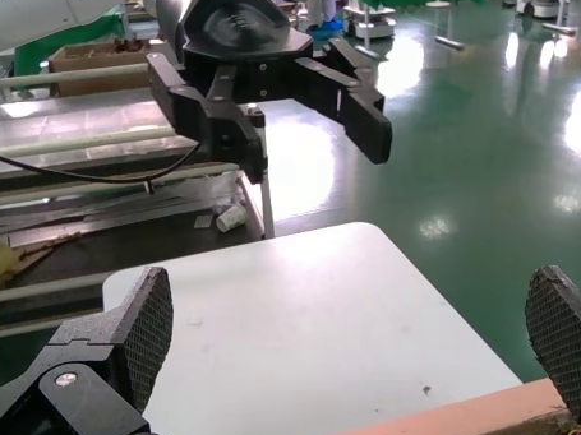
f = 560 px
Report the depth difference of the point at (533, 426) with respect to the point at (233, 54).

about 2.5 inches

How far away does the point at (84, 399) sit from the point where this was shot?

about 3.7 inches

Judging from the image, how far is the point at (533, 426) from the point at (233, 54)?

about 13.4 inches

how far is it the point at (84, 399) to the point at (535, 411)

about 15.9 inches

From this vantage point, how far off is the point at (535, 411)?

about 16.1 inches

